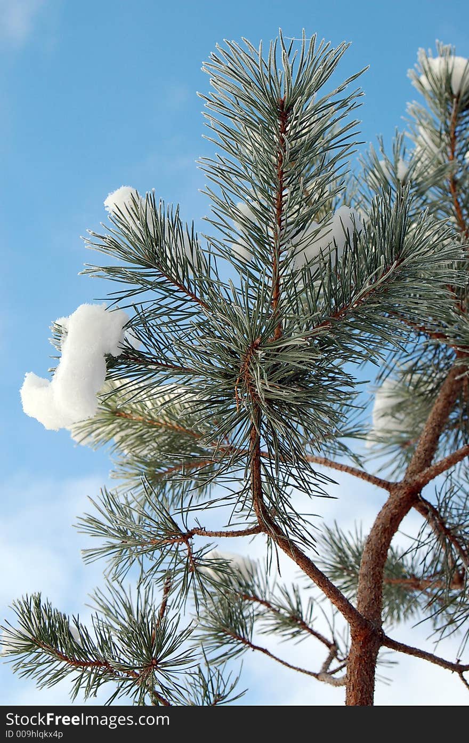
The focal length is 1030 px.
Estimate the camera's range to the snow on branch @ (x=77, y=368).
651 millimeters
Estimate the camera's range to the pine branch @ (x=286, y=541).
718 millimeters
